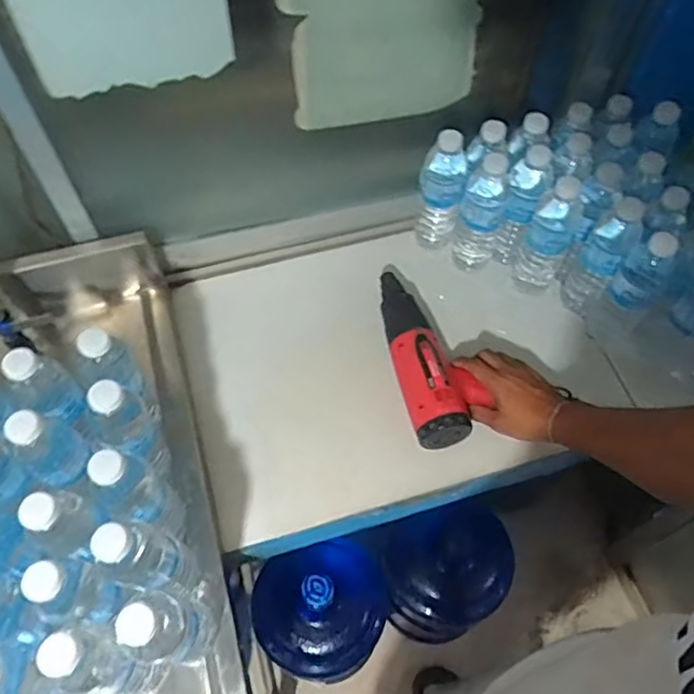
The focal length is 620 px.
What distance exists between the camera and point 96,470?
555 mm

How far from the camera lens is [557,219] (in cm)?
84.9

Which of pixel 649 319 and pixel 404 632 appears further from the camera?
pixel 404 632

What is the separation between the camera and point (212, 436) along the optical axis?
2.757 feet

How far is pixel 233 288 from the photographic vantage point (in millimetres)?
943

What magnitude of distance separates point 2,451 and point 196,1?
1.621 ft

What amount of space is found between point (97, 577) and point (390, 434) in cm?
39.8

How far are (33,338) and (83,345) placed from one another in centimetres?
29.9

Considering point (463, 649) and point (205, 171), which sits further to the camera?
point (463, 649)

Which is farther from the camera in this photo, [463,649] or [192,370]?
[463,649]

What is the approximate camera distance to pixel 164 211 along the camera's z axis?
0.881 m

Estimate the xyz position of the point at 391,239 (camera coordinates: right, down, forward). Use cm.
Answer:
(7.1, -16.9, 98.1)

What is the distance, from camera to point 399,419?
32.91 inches

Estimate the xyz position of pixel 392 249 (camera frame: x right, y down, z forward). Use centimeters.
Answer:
(7.1, -15.3, 97.4)

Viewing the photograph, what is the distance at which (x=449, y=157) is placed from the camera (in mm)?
865

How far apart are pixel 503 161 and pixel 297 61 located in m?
0.281

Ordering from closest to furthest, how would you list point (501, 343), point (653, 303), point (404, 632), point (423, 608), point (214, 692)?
1. point (214, 692)
2. point (653, 303)
3. point (501, 343)
4. point (423, 608)
5. point (404, 632)

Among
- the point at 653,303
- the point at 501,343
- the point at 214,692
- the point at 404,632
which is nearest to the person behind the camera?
the point at 214,692

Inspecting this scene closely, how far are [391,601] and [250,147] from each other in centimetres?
88.2

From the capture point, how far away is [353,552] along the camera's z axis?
1117 mm

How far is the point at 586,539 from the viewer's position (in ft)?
4.770

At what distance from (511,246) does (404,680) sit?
100.8 centimetres

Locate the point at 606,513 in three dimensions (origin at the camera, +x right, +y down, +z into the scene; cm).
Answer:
(58.8, 37.7, 141.2)
